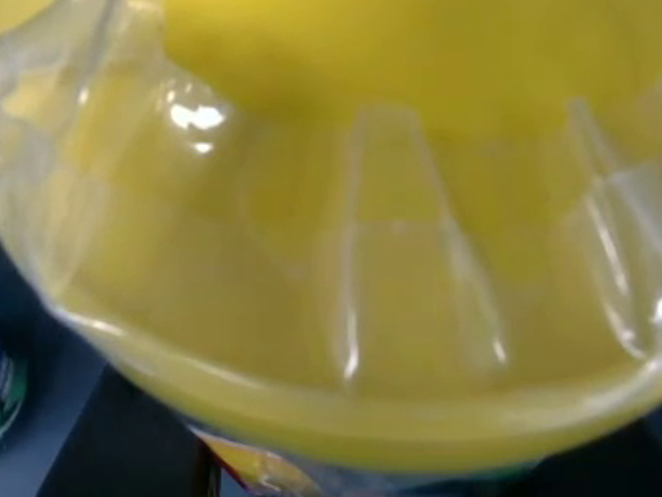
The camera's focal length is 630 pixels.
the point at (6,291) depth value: 29.3 cm
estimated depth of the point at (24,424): 26.0 cm
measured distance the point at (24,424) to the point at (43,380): 2.0 cm
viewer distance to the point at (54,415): 26.2 cm
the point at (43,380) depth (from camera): 27.0 cm
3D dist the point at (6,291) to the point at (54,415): 7.1 cm
